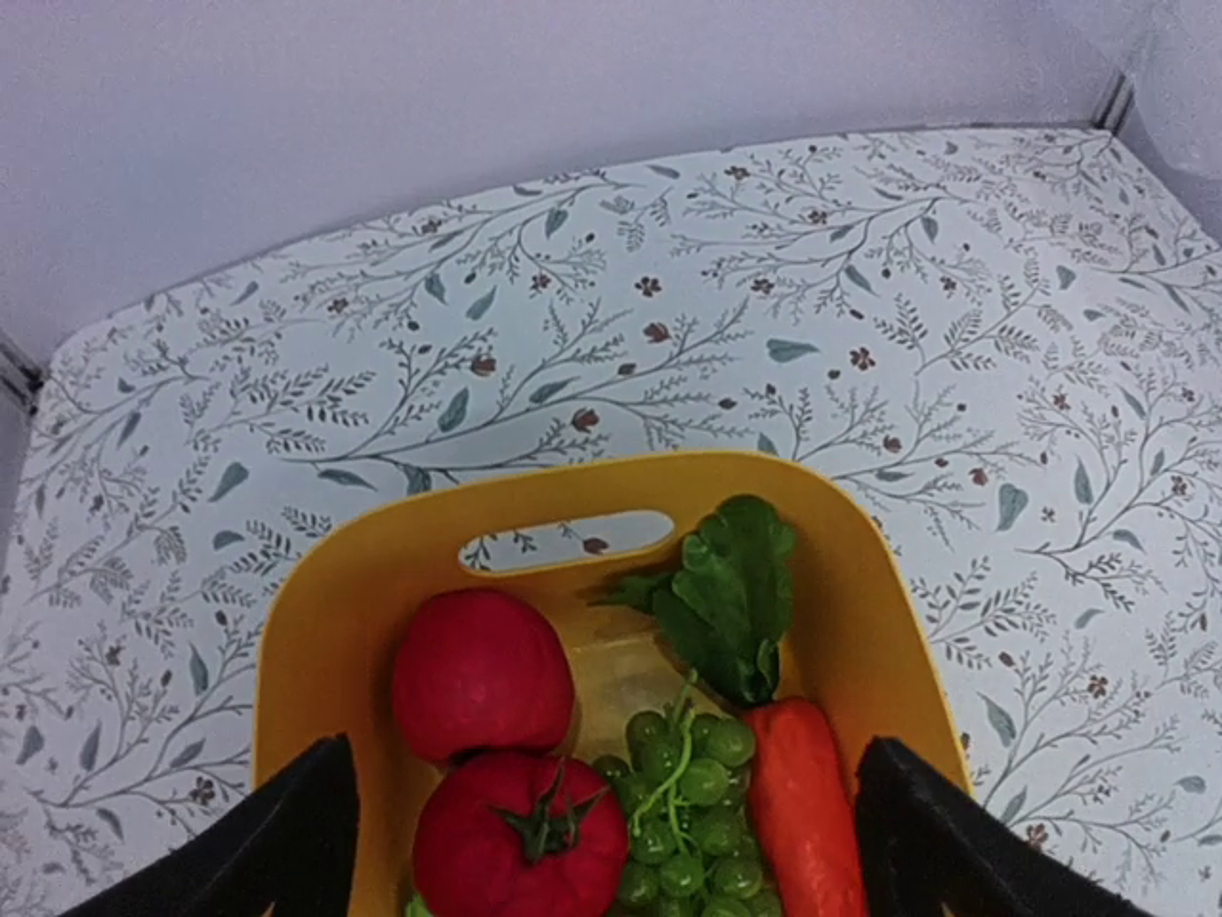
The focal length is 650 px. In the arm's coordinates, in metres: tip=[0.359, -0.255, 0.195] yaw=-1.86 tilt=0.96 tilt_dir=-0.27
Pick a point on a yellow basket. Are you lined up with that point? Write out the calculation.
Yellow basket: at (854, 654)
Where the gripper would land, going straight down: (622, 785)
Offset right in the image ≈ 0.086 m
Offset up in the image ≈ 0.041 m
Image right, in the arm's axes = (cos(yaw), sin(yaw)) = (cos(-1.86), sin(-1.86)) = (-0.285, -0.958)
Image up, in the arm's axes = (-sin(yaw), cos(yaw)) = (0.958, -0.285)
Move = offset right × image right + offset up × image up = 0.086 × (-0.285, -0.958) + 0.041 × (0.958, -0.285) = (0.015, -0.094) m
Goal = tip + move = (0.359, -0.255) + (0.015, -0.094) = (0.374, -0.349) m
Distance to move = √(0.015² + (-0.094)²) = 0.095 m
Lined up (within 0.02 m)? 0.095 ≥ 0.02, so no
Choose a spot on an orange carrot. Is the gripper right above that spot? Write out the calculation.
Orange carrot: at (795, 797)
Where the gripper would land, going straight down: (622, 785)
Offset right in the image ≈ 0.066 m
Offset up in the image ≈ -0.008 m
Image right, in the arm's axes = (cos(yaw), sin(yaw)) = (cos(-1.86), sin(-1.86)) = (-0.285, -0.958)
Image up, in the arm's axes = (-sin(yaw), cos(yaw)) = (0.958, -0.285)
Move = offset right × image right + offset up × image up = 0.066 × (-0.285, -0.958) + (-0.008) × (0.958, -0.285) = (-0.026, -0.061) m
Goal = tip + move = (0.359, -0.255) + (-0.026, -0.061) = (0.333, -0.316) m
Distance to move = √((-0.026)² + (-0.061)²) = 0.066 m
Lined up (within 0.02 m)? 0.066 ≥ 0.02, so no
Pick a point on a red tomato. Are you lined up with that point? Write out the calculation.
Red tomato: at (482, 667)
Where the gripper would land, going straight down: (622, 785)
Offset right in the image ≈ -0.050 m
Offset up in the image ≈ 0.041 m
Image right, in the arm's axes = (cos(yaw), sin(yaw)) = (cos(-1.86), sin(-1.86)) = (-0.285, -0.958)
Image up, in the arm's axes = (-sin(yaw), cos(yaw)) = (0.958, -0.285)
Move = offset right × image right + offset up × image up = -0.050 × (-0.285, -0.958) + 0.041 × (0.958, -0.285) = (0.054, 0.036) m
Goal = tip + move = (0.359, -0.255) + (0.054, 0.036) = (0.413, -0.219) m
Distance to move = √(0.054² + 0.036²) = 0.065 m
Lined up (within 0.02 m)? 0.065 ≥ 0.02, so no
